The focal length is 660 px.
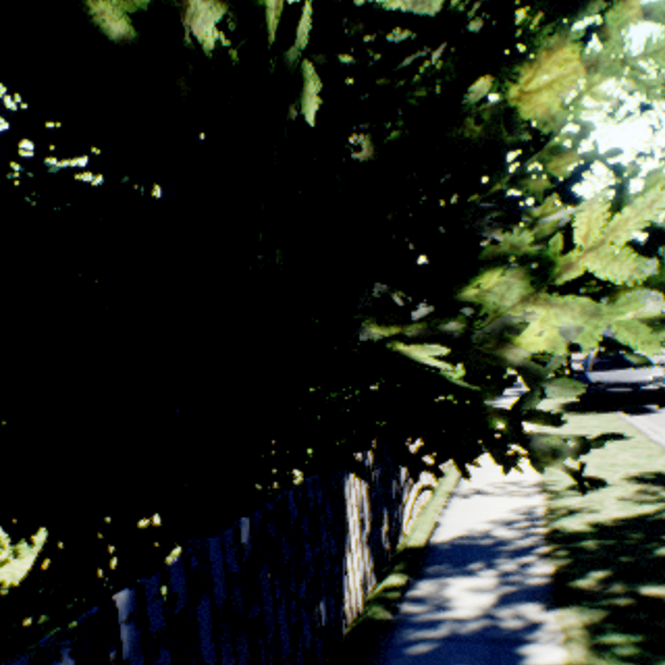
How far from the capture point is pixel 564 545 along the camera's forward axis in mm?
6600

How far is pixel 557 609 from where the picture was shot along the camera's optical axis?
16.4 feet

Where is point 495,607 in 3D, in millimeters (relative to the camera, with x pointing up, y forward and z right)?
(-2112, 5099, 1202)

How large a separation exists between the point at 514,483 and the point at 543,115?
7.69 metres

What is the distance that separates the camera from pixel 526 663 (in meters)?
4.13

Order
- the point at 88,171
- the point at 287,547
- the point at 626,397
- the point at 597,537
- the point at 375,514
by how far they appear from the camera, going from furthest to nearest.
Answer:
1. the point at 626,397
2. the point at 597,537
3. the point at 375,514
4. the point at 88,171
5. the point at 287,547

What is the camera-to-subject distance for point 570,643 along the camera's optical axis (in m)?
4.39

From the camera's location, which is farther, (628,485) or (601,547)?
(628,485)

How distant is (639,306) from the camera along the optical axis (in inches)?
127

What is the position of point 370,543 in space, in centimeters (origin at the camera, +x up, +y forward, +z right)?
(-193, 598, 32)

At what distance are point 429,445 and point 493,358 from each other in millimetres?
847

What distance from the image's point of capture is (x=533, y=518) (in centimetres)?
778

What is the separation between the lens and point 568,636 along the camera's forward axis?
448 centimetres

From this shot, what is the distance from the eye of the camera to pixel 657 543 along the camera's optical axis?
6.46 meters

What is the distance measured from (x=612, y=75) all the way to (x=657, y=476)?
7816mm

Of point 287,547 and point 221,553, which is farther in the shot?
point 287,547

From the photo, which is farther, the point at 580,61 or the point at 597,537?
the point at 597,537

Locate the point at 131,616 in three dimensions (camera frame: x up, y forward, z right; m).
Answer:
(-1.06, 2.29, -0.75)

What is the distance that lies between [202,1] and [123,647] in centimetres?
242

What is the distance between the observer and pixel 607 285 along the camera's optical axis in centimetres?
475

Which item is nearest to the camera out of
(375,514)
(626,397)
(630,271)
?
(630,271)

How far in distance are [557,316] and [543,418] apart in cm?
51

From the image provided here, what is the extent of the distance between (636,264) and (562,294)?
3.80 ft
